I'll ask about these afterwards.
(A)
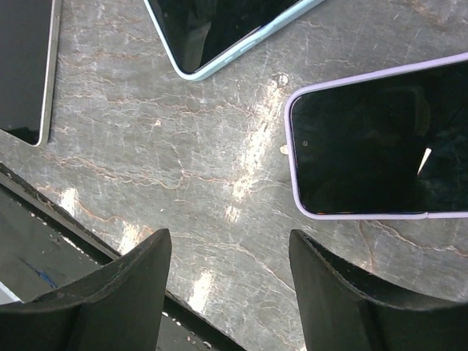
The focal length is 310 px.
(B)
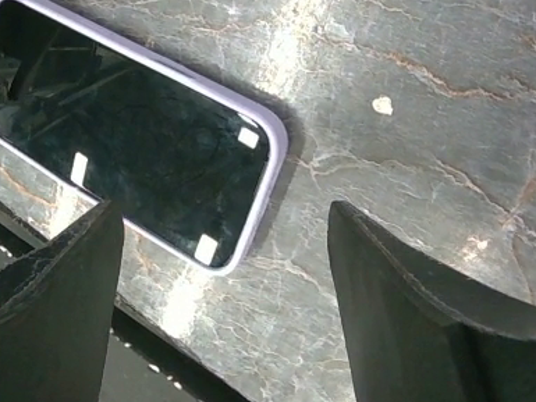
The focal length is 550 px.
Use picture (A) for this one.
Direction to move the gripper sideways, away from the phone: left.
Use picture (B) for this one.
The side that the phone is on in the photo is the left.
